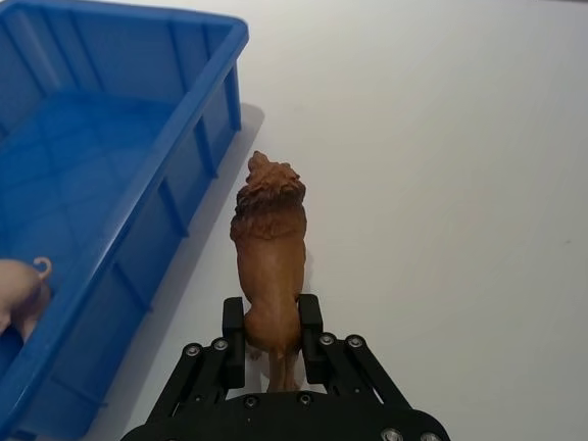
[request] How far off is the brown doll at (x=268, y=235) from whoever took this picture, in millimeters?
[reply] about 169 mm
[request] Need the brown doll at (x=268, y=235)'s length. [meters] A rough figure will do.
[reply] about 0.08 m
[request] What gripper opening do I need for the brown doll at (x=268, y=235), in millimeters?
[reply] about 28 mm
